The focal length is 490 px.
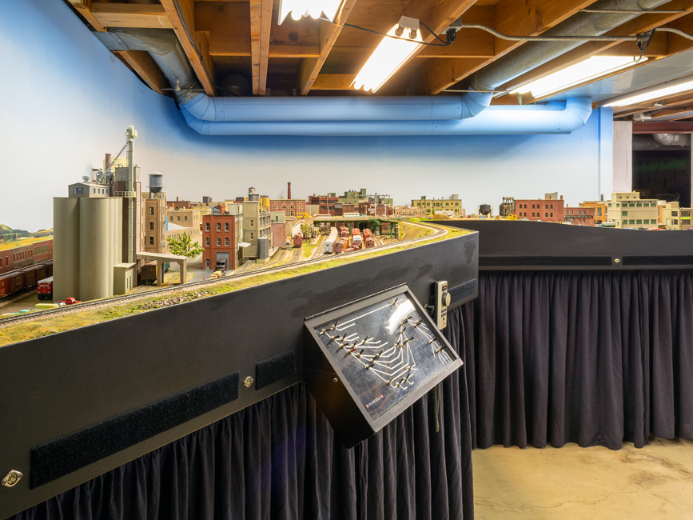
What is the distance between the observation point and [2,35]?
2799 mm

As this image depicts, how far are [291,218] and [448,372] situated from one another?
10.2ft

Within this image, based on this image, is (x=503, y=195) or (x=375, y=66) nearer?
(x=375, y=66)

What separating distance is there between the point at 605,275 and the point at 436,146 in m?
5.23

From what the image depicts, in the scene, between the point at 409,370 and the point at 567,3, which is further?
the point at 567,3

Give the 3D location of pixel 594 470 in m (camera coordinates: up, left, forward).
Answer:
(-1.15, -1.36, 2.67)

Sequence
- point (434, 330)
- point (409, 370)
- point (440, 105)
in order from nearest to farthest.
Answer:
point (409, 370) < point (434, 330) < point (440, 105)

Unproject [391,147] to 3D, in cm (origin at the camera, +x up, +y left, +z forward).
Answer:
(174, -70, 763)

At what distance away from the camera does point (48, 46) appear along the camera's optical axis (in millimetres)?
3306

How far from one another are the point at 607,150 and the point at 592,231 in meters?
6.21

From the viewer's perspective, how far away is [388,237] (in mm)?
3210

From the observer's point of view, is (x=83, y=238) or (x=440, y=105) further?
(x=440, y=105)

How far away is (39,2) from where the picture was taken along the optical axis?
318cm

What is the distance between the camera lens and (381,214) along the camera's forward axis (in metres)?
4.45

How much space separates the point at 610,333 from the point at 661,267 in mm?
479

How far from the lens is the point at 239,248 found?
76.0 inches

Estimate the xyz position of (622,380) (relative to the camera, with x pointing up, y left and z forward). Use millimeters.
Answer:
(-700, -1604, 2834)

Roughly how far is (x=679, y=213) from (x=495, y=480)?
11.4ft

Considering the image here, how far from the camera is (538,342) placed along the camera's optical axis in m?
2.79

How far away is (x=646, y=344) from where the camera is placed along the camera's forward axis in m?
2.83

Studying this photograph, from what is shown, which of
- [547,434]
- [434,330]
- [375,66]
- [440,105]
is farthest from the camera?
[440,105]

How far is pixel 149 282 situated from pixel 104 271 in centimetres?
29

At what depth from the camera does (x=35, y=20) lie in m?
3.15
